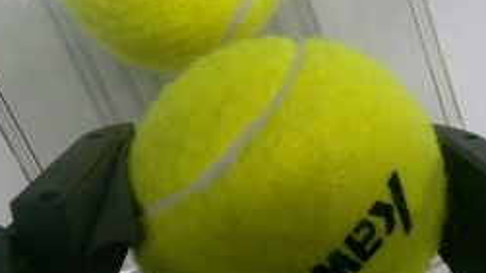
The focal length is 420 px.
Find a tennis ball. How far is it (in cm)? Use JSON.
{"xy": [285, 173], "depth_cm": 5.9}
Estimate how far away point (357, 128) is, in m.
0.063
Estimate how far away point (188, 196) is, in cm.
6.4
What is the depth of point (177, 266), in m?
0.068
